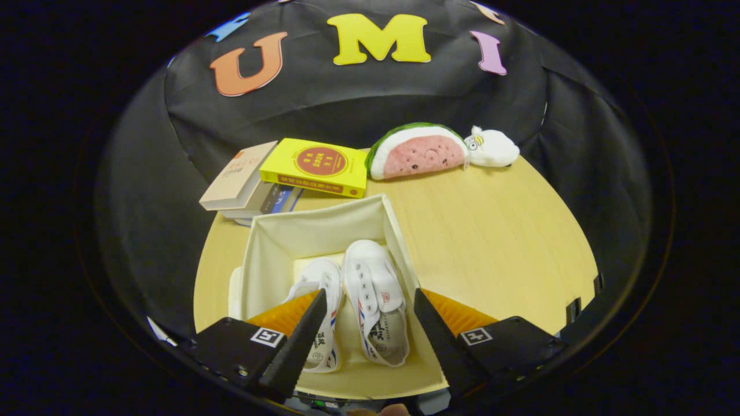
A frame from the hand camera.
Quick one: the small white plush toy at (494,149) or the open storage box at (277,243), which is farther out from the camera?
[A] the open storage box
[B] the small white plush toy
B
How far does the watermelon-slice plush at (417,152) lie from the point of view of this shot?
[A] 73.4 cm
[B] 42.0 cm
B
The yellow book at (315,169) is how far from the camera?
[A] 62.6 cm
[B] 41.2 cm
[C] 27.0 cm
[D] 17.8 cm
B
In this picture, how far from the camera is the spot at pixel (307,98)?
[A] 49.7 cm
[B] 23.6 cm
A
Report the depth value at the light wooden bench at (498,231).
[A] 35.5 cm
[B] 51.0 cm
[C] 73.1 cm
A
